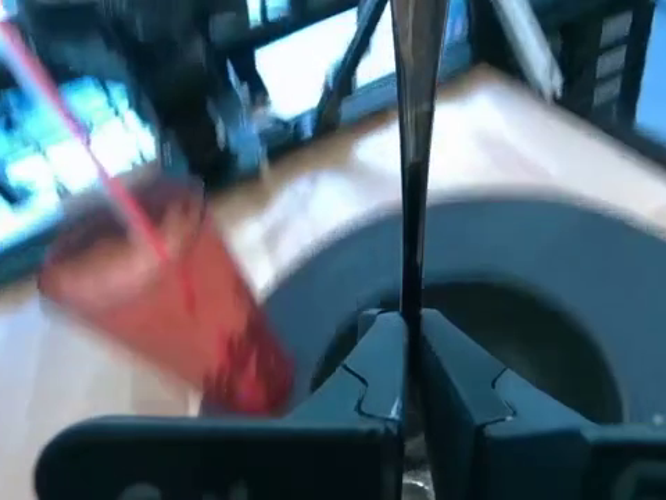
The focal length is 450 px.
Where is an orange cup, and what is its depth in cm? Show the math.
Pixel: (174, 307)
Endpoints: (147, 358), (223, 240)
Apparent span = sqrt((223 - 147)^2 + (358 - 240)^2) = 140 px
Actual span: about 7.5 cm
Depth = focal length * actual span / apparent span = 450 * 7.5 / 140 = 24.1 cm
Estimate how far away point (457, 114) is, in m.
0.508
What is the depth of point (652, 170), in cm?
37.9
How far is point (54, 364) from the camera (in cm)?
41.0
